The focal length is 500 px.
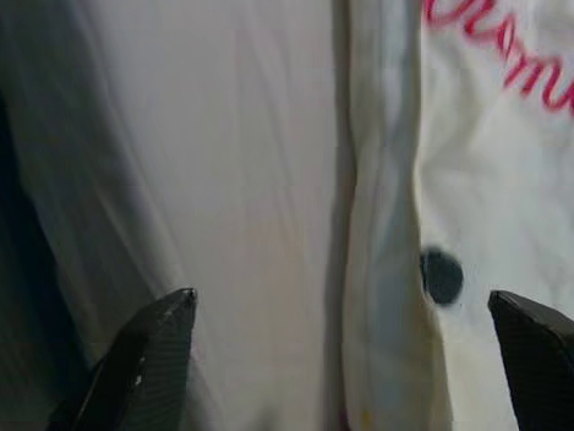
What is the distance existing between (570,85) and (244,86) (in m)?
0.14

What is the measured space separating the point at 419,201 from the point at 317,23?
92mm

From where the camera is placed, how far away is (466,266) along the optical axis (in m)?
0.19

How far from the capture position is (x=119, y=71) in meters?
0.20

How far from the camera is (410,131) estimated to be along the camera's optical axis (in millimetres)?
203

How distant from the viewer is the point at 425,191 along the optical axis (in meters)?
0.20

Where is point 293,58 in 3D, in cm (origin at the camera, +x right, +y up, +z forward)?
(0.3, 6.7, 21.9)

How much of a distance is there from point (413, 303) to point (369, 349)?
0.03 metres

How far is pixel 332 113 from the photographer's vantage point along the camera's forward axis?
0.23m

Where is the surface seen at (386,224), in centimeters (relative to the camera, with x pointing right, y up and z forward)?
(4.1, -0.4, 20.6)

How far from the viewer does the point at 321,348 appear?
0.23 m

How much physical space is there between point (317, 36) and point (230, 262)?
107 millimetres

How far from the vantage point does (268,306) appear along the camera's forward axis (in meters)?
0.21

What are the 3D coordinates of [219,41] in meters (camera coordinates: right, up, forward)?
(-0.027, 0.070, 0.206)

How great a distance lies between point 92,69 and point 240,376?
14.3 cm

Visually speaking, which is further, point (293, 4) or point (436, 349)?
point (293, 4)

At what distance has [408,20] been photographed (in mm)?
207

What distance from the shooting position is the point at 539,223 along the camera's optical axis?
0.20 metres

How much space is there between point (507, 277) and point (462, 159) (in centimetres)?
5.0

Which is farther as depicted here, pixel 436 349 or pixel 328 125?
pixel 328 125
